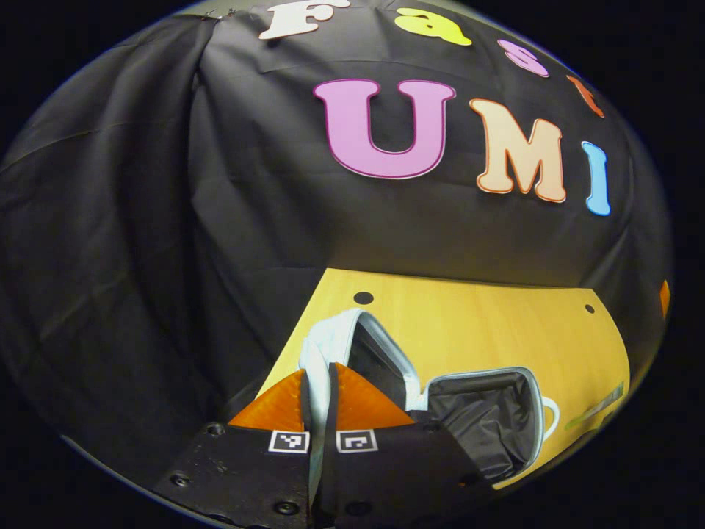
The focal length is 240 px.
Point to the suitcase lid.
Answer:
(331, 346)

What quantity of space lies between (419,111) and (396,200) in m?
0.272

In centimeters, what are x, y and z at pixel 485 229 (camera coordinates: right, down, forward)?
(37.5, -11.0, 57.6)

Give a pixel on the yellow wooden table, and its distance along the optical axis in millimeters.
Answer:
(484,323), 535 millimeters

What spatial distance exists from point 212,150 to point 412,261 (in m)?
0.702

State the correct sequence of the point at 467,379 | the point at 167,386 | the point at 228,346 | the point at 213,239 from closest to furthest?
the point at 467,379 < the point at 167,386 < the point at 213,239 < the point at 228,346

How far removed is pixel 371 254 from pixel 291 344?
1.235ft

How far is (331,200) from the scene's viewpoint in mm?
617

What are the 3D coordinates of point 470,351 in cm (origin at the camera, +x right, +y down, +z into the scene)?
(27.7, 22.1, 45.8)

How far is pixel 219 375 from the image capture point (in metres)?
0.722

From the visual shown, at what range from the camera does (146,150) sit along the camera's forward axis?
0.324 metres

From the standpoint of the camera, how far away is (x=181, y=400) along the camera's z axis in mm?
469

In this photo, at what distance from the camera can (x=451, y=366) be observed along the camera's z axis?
16.70 inches

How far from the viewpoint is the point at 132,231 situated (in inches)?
13.71

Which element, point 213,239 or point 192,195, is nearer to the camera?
point 192,195

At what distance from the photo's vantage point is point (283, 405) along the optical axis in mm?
88

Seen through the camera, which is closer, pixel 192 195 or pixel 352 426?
pixel 352 426

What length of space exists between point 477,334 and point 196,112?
100.9cm

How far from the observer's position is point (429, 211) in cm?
58.0
